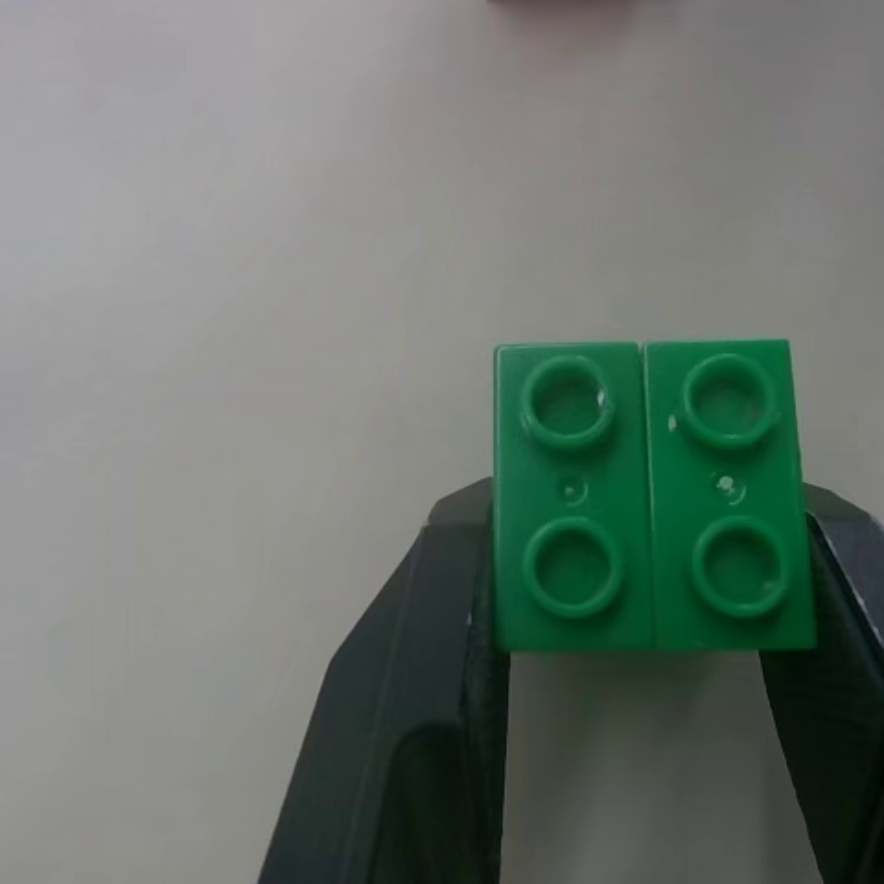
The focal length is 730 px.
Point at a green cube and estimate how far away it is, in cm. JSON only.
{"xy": [571, 535], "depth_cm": 7.7}
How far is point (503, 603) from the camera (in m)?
0.076
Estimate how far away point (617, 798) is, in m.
0.089
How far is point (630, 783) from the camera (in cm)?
8.9
